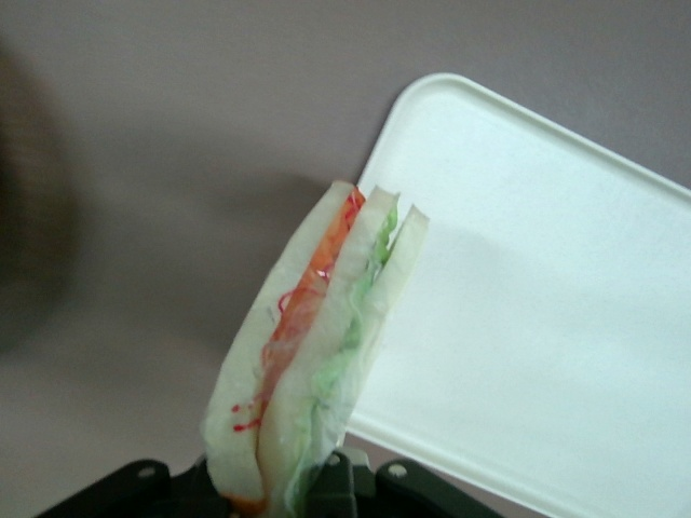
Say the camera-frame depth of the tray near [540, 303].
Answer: 31.3 centimetres
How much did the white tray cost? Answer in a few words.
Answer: Can't tell from the photo
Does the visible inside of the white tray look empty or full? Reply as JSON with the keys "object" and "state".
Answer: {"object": "white tray", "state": "empty"}
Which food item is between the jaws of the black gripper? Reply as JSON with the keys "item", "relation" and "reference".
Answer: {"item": "sandwich", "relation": "between", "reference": "black gripper jaws"}
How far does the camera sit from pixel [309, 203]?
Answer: 30.2 centimetres
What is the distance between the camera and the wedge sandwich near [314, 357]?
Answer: 11.0 centimetres
